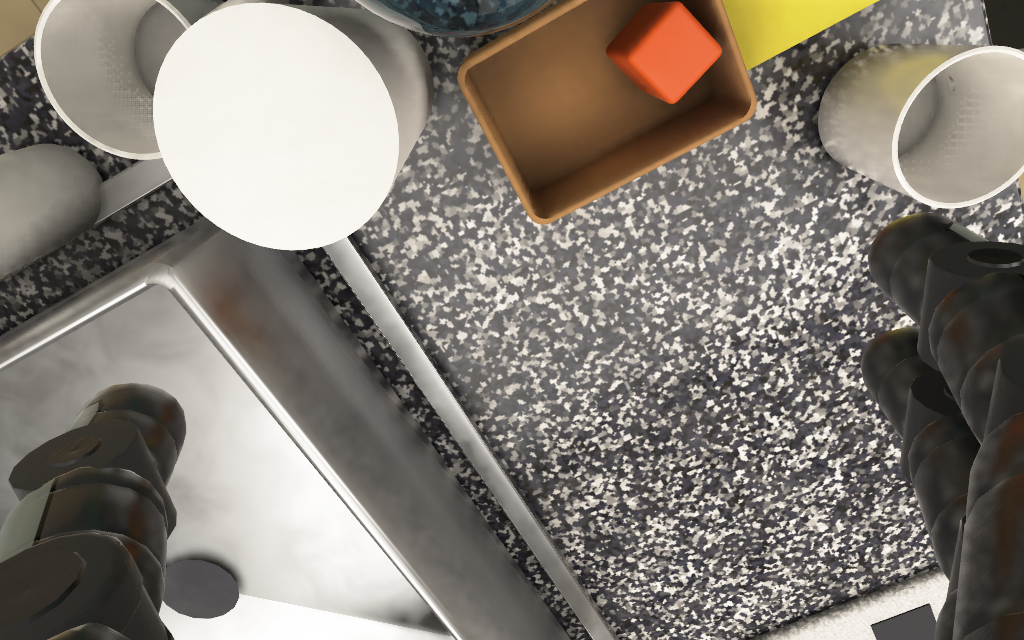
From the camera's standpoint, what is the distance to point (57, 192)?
390 mm

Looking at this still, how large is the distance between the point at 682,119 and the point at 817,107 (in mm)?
97

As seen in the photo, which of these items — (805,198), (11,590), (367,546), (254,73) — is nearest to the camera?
(11,590)

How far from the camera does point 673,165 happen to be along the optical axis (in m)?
0.448

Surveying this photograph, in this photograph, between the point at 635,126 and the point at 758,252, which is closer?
the point at 635,126

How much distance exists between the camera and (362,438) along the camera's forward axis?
16.67 inches

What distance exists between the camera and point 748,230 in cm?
47.0

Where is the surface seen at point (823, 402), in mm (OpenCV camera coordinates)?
(251, 67, 533)

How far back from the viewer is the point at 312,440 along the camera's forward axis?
36.7cm

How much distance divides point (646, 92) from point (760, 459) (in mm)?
323

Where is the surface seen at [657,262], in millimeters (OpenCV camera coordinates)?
(105, -42, 477)

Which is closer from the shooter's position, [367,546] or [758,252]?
[758,252]

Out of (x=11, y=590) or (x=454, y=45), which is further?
(x=454, y=45)

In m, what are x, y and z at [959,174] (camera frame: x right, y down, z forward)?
(0.267, -0.087, 0.394)

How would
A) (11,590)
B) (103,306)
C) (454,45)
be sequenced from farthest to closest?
(454,45)
(103,306)
(11,590)

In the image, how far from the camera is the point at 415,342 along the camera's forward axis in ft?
1.586

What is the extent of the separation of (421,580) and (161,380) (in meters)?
0.248

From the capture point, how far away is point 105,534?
0.086 meters

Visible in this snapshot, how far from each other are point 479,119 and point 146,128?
194 mm

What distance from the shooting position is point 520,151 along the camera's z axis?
43.7 centimetres

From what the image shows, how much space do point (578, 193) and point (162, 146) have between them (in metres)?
0.225

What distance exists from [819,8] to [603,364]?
27.2cm

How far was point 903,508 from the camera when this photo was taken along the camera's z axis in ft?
1.911
